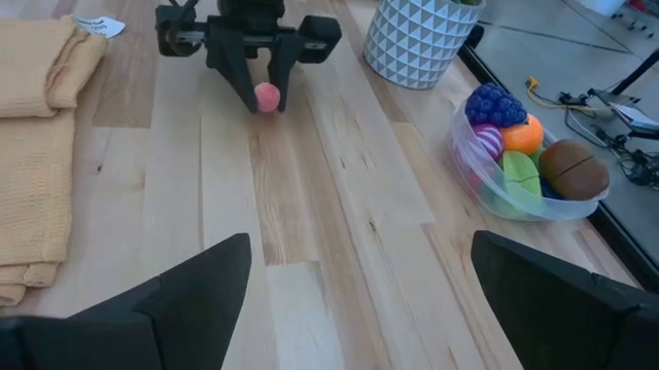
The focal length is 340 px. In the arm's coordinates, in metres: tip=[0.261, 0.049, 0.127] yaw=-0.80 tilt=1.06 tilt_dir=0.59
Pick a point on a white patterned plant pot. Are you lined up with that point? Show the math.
White patterned plant pot: at (419, 29)
Going straight down, the gripper lands at: (279, 349)
Error right in the image ≈ 0.128 m
Error up in the image ≈ 0.362 m
Image right, in the arm's axes = (cos(yaw), sin(yaw)) = (cos(-0.80), sin(-0.80)) = (0.697, -0.717)
Image up, in the arm's axes = (-sin(yaw), cos(yaw)) = (0.717, 0.697)
Move = error right · image right + error up · image up = 0.128 · (0.697, -0.717) + 0.362 · (0.717, 0.697) = (0.349, 0.161) m
Target = tip + move = (0.261, 0.049) + (0.349, 0.161) = (0.610, 0.210) m
Distance to move = √(0.349² + 0.161²) = 0.384 m
Lined up (within 0.02 m)? 0.384 ≥ 0.02, so no
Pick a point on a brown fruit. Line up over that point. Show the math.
Brown fruit: at (575, 174)
Going straight down, the gripper lands at: (279, 349)
Error right in the image ≈ 0.274 m
Error up in the image ≈ 0.167 m
Image right, in the arm's axes = (cos(yaw), sin(yaw)) = (cos(-0.80), sin(-0.80)) = (0.697, -0.717)
Image up, in the arm's axes = (-sin(yaw), cos(yaw)) = (0.717, 0.697)
Move = error right · image right + error up · image up = 0.274 · (0.697, -0.717) + 0.167 · (0.717, 0.697) = (0.311, -0.080) m
Target = tip + move = (0.261, 0.049) + (0.311, -0.080) = (0.572, -0.031) m
Distance to move = √(0.311² + (-0.080)²) = 0.321 m
Lined up already (within 0.02 m)? 0.321 ≥ 0.02, so no
